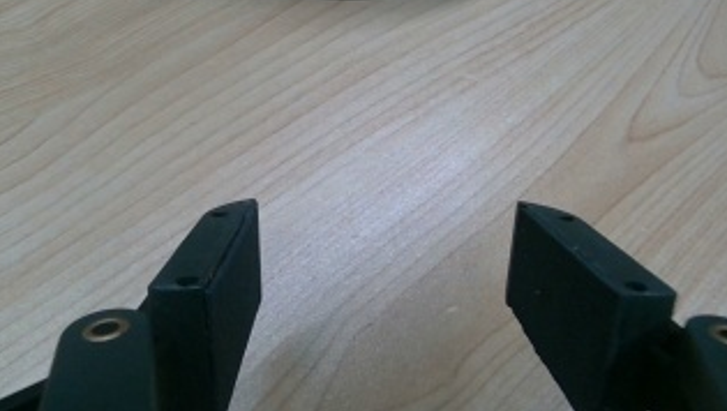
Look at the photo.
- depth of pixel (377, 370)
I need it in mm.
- around 116 millimeters
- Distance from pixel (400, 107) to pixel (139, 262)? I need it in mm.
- around 91 millimeters
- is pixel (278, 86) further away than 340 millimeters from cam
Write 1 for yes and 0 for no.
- 0
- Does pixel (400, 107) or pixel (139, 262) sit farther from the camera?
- pixel (400, 107)
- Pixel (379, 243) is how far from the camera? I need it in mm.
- around 135 millimeters
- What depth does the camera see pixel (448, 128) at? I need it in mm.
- around 160 millimeters
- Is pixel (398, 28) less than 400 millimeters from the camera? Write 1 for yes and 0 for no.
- 1
